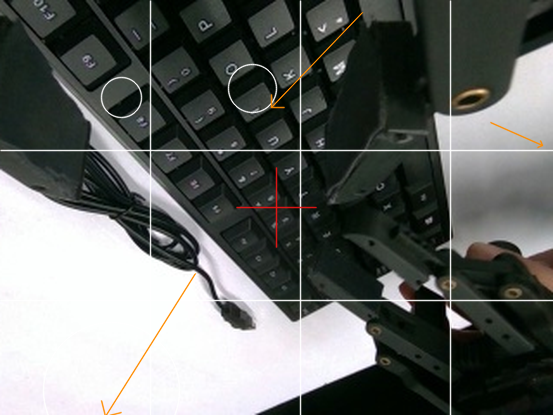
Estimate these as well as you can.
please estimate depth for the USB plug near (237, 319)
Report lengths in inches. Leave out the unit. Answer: 10.7
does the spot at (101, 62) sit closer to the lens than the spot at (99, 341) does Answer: Yep.
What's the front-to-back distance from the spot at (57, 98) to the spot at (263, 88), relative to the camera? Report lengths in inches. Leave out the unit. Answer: 2.6
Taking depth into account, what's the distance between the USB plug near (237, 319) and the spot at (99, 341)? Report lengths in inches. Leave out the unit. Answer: 4.0
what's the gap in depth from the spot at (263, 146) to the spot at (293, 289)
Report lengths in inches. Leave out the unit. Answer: 3.3
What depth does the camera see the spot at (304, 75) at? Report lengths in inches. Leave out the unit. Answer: 5.9
